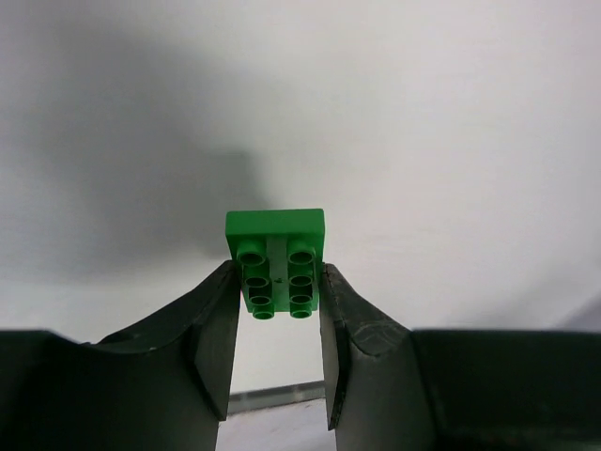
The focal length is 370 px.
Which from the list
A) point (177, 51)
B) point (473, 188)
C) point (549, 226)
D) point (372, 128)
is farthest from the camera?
point (549, 226)

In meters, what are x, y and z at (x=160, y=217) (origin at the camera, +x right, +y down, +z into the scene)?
(-0.057, -0.005, 0.157)

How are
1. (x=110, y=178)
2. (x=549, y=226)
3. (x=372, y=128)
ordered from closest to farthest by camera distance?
(x=110, y=178), (x=372, y=128), (x=549, y=226)

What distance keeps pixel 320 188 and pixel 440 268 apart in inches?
6.30

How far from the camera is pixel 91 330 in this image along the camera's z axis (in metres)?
0.196

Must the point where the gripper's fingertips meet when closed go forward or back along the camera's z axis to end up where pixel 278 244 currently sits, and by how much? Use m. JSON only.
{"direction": "back", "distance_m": 0.024}

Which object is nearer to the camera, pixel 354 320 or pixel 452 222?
pixel 354 320

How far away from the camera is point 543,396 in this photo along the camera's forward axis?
30mm

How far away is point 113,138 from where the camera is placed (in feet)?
0.409

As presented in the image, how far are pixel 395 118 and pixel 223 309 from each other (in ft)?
0.363

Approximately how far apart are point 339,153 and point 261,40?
0.205 ft

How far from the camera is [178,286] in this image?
19.5cm

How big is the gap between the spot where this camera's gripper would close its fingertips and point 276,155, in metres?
0.048

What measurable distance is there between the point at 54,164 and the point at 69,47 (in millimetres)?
41

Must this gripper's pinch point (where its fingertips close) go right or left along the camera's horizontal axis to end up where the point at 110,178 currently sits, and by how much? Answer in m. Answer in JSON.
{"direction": "left", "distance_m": 0.062}

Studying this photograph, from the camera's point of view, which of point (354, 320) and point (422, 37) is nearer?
point (354, 320)

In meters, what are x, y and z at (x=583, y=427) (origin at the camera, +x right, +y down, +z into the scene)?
(0.023, 0.016, 0.029)

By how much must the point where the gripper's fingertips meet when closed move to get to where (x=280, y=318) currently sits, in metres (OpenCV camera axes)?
(-0.004, 0.046, 0.110)

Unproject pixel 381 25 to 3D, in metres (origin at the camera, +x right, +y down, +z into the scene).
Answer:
(0.031, -0.071, 0.128)

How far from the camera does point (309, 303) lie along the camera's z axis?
159mm

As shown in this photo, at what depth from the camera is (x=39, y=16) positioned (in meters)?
0.095

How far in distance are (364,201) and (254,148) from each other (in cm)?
7.5

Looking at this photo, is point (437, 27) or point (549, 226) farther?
point (549, 226)

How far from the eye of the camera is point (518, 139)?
203 mm

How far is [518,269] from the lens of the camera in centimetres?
35.0

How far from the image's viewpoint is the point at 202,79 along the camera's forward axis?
121mm

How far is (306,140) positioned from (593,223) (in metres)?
0.322
